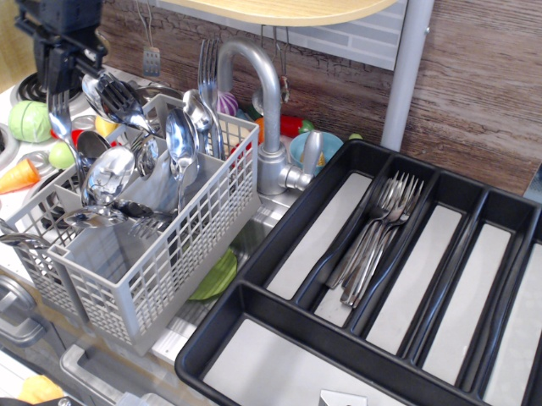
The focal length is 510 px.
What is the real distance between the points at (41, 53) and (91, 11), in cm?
5.9
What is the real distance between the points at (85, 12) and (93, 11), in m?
0.009
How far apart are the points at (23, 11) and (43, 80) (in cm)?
6.2
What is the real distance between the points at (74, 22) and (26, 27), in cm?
5.9
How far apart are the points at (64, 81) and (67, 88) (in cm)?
1.9
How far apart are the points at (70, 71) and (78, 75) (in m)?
0.010
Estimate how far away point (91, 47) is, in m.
0.437
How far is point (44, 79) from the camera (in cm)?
48.1
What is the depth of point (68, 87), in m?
0.486
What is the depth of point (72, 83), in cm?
48.7
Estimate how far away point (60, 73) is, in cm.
46.0
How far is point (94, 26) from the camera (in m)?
0.463
